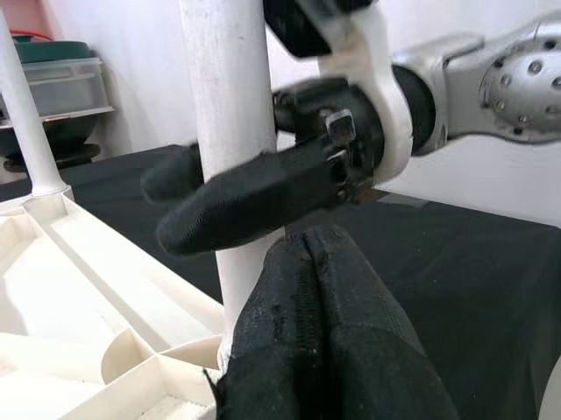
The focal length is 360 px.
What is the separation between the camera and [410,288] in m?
0.315

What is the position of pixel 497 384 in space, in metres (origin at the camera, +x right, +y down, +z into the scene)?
(0.130, 0.107, 0.225)

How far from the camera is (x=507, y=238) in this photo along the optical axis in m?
0.385

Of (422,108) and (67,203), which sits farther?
(67,203)

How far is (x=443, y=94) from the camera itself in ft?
0.609

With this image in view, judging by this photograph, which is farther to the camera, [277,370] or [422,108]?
[422,108]

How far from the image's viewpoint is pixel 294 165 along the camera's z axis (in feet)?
0.434

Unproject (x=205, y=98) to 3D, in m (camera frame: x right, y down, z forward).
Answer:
(-0.032, -0.044, 0.136)

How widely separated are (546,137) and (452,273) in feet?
0.610

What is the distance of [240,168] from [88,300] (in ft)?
0.781

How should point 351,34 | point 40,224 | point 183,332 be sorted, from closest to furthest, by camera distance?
point 351,34 → point 183,332 → point 40,224

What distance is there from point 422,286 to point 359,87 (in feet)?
0.705

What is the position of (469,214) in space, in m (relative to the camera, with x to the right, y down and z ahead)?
(0.221, 0.001, 0.440)

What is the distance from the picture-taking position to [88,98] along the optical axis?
100.5cm

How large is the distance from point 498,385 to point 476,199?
282 mm

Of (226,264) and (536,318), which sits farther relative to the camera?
(536,318)

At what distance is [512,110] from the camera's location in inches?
6.81

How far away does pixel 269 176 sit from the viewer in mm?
126

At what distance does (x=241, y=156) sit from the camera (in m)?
0.139

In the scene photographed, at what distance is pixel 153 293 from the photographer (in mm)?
287

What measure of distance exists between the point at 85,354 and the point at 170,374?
6.5cm

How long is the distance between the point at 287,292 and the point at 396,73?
0.150 m

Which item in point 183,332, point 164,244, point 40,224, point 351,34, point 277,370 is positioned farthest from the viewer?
point 40,224
